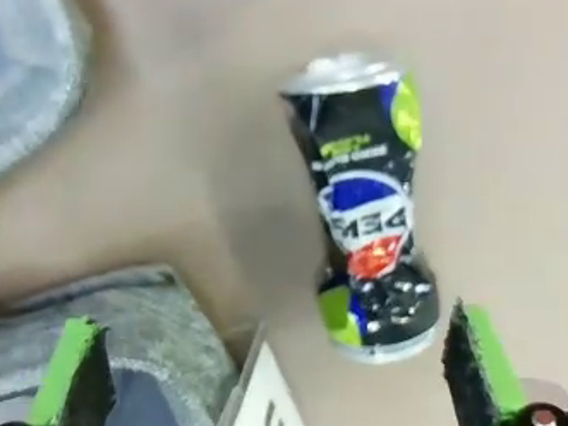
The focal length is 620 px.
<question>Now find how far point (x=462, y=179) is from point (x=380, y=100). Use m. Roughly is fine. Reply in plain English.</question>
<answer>The straight-line distance between point (x=380, y=100) and point (x=462, y=179) is 0.10 m.</answer>
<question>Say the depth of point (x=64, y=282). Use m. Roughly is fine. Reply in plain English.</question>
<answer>Along the camera's viewing axis, point (x=64, y=282) is 0.30 m out.</answer>
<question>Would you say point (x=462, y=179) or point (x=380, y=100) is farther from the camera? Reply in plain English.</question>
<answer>Measured from the camera, the farther of point (x=462, y=179) and point (x=380, y=100) is point (x=462, y=179).</answer>
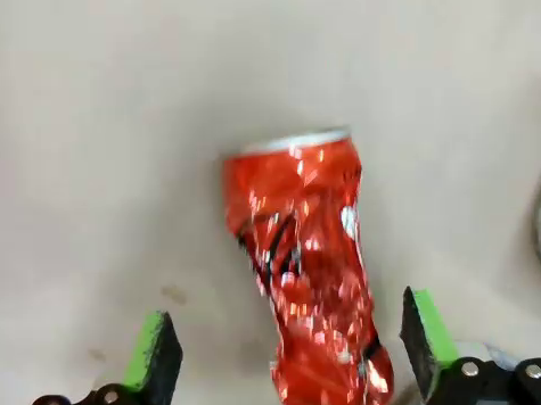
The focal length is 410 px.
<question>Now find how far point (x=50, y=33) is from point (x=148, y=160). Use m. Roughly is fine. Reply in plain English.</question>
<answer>The straight-line distance between point (x=148, y=160) and point (x=50, y=33) is 0.08 m.</answer>
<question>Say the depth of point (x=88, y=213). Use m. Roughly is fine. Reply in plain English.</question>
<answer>Along the camera's viewing axis, point (x=88, y=213) is 0.18 m out.</answer>
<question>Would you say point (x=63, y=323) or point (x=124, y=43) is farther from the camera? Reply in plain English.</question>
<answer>Measured from the camera, the farther of point (x=63, y=323) and point (x=124, y=43) is point (x=63, y=323).</answer>
